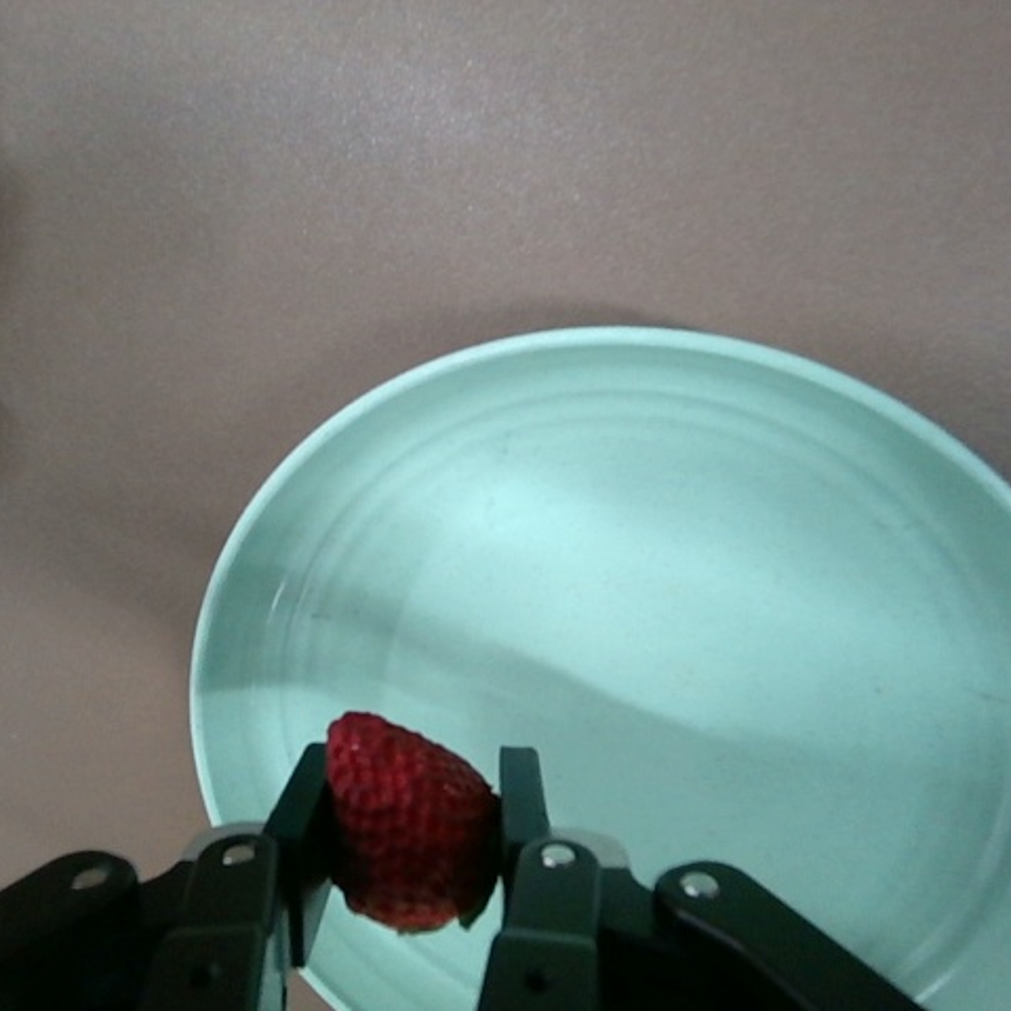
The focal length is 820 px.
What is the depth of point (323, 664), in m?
0.207
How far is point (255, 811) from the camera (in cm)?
21.0
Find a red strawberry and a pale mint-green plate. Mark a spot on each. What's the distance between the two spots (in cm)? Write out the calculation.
Red strawberry: pixel (418, 816), depth ≈ 13.3 cm
Pale mint-green plate: pixel (793, 651), depth ≈ 18.0 cm
Offset in the image plane ≈ 8.2 cm
Depth offset = 18.0 - 13.3 = 4.7 cm
Total distance = √(offset in the image plane² + depth offset²) = √(8.2² + 4.7²) = 9.5 cm
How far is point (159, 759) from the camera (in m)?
0.240
